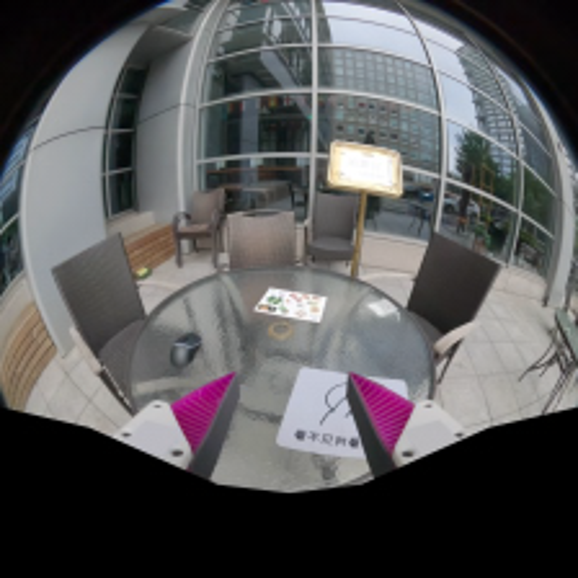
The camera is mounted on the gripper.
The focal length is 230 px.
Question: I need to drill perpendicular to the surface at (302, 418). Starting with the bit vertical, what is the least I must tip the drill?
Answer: 1°

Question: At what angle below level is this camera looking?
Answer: 29°

